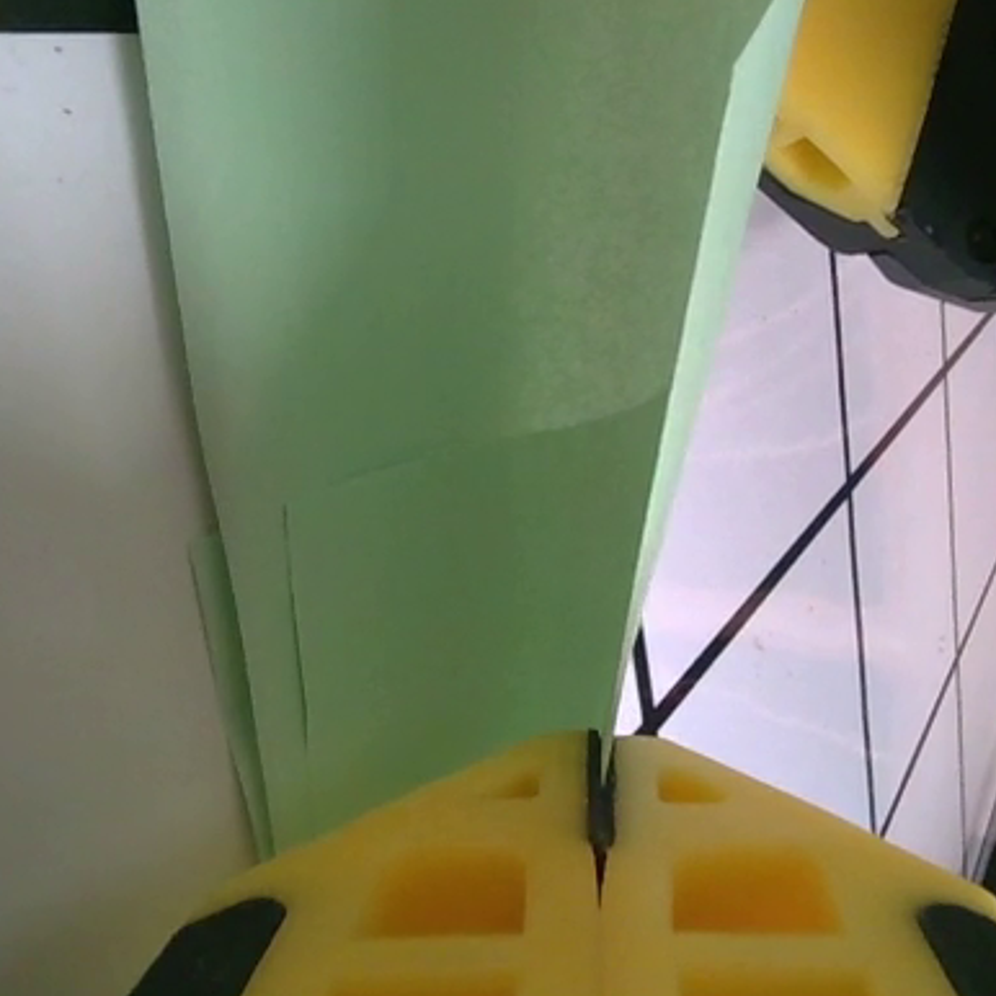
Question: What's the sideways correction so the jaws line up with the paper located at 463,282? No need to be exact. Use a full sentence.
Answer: Compared with the fingertips, the paper located at 463,282 sits off to the side by 1 cm to the left.

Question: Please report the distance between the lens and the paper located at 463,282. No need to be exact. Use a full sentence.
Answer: In this image, the depth of the paper located at 463,282 is roughly 8 cm.

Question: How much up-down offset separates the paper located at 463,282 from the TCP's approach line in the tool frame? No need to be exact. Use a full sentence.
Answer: From the hand camera's perspective, the paper located at 463,282 is offset from the gripper centerline by 5 cm up.

